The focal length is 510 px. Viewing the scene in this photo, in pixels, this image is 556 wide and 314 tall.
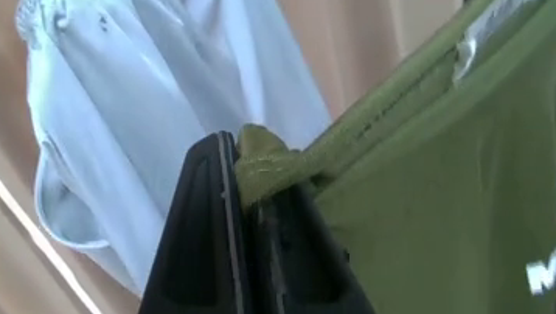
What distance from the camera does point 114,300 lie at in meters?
0.849

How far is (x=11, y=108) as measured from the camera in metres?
0.613

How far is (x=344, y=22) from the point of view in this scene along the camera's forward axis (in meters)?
0.894

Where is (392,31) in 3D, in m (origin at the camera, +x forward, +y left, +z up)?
(0.969, -0.200, 0.226)

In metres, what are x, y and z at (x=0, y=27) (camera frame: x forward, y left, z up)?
(0.572, 0.334, 0.158)

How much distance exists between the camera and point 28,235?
0.700 meters

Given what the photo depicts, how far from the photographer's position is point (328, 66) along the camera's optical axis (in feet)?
3.004

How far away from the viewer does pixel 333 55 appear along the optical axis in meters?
0.907

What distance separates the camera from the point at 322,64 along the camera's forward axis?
906 millimetres

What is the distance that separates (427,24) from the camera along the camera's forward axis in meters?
1.014

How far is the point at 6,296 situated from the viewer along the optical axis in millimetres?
721
